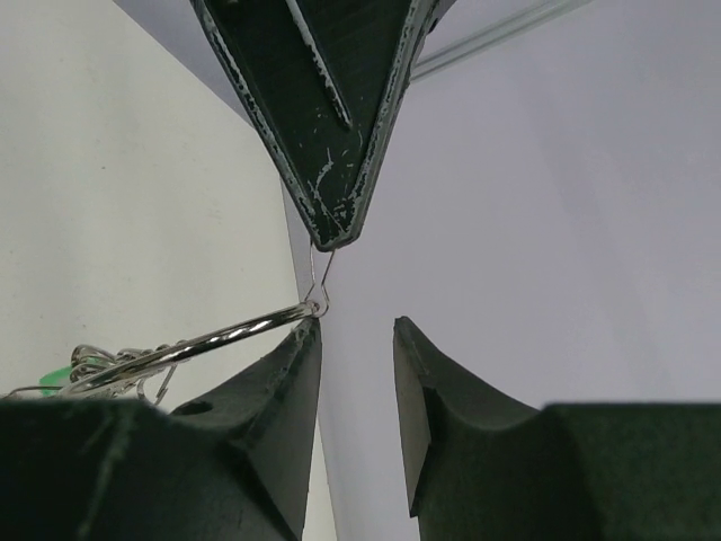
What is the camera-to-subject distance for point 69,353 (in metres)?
0.399

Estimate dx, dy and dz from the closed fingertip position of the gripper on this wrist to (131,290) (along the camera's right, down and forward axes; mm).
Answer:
(-257, 1, 339)

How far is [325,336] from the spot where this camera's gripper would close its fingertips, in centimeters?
71.4

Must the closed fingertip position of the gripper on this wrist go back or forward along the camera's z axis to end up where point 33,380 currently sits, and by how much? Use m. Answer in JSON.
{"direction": "forward", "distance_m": 0.214}

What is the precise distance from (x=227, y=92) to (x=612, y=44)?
0.716 metres

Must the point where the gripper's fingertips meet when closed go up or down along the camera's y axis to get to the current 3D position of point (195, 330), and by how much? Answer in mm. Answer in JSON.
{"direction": "down", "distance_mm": 56}

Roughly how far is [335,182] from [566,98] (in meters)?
0.802

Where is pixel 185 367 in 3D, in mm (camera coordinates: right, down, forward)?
(-213, 113, 525)

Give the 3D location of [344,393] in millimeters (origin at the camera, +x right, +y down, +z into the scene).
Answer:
(-33, 221, 808)

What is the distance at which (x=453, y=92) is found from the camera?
0.874 meters

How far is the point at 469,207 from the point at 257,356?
1.490 feet

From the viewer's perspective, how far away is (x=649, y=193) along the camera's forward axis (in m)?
0.689

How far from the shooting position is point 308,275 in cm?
89.0

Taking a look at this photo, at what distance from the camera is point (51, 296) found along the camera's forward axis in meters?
0.399

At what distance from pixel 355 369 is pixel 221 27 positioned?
73.5 cm

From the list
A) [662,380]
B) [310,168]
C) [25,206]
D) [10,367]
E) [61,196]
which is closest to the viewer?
[310,168]

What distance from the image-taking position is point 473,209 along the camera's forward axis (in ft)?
2.623

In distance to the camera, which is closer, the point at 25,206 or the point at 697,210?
the point at 25,206

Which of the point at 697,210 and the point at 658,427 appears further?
the point at 697,210

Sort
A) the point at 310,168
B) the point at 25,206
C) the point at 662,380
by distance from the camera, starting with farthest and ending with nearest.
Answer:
the point at 662,380, the point at 25,206, the point at 310,168

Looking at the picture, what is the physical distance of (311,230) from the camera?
0.133m

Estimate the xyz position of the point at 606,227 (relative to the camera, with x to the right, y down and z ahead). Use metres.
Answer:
(0.395, -0.075, 0.703)

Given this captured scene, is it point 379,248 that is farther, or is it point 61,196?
point 379,248

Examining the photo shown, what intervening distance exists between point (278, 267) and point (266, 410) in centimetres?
76.8

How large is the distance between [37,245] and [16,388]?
13.2 cm

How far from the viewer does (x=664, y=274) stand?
2.154 feet

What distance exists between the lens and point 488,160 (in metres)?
0.811
